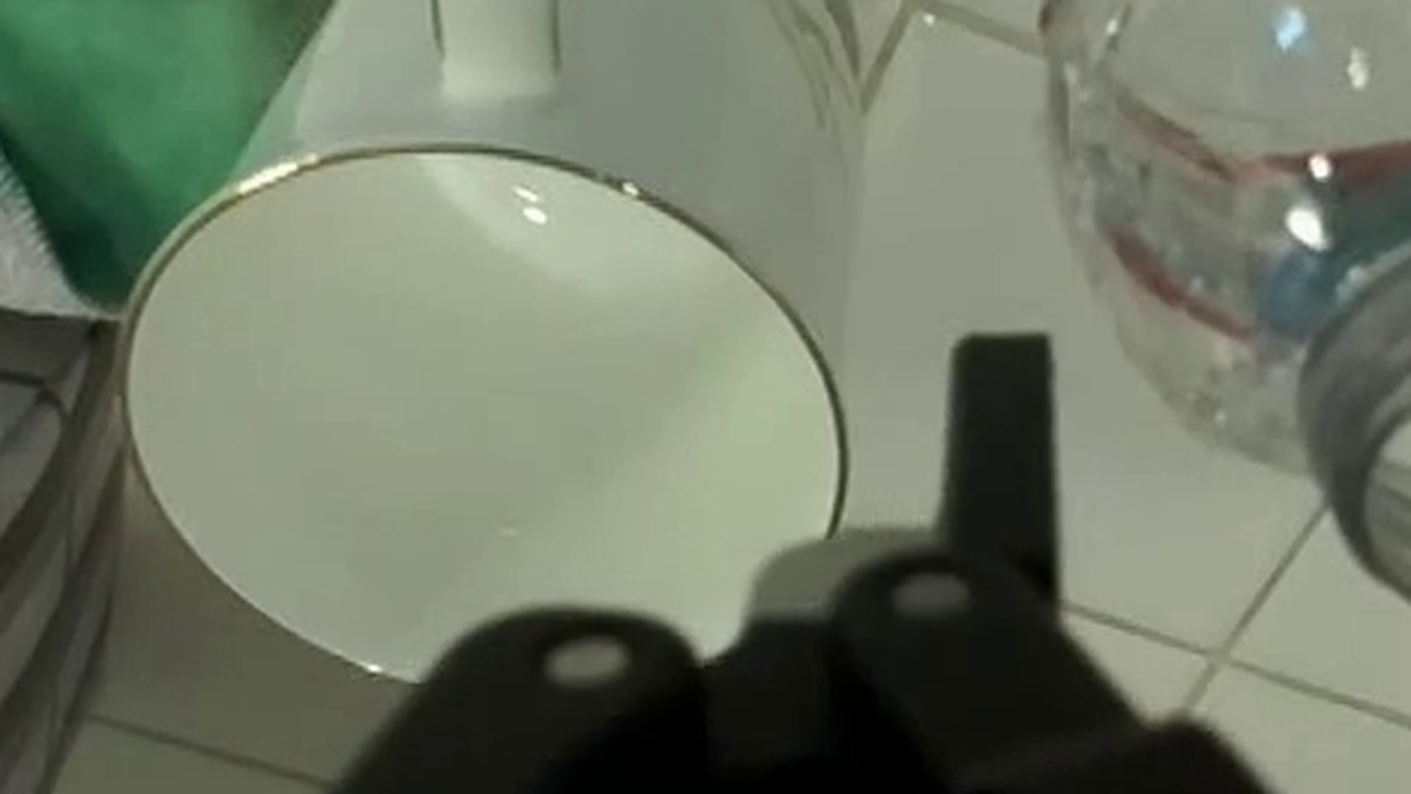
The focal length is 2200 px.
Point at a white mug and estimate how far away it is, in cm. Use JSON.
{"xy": [489, 319], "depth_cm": 30.4}
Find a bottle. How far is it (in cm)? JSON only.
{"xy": [1409, 130], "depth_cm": 17.1}
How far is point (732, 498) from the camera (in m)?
0.286
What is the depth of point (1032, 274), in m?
0.383
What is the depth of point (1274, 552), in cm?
41.8
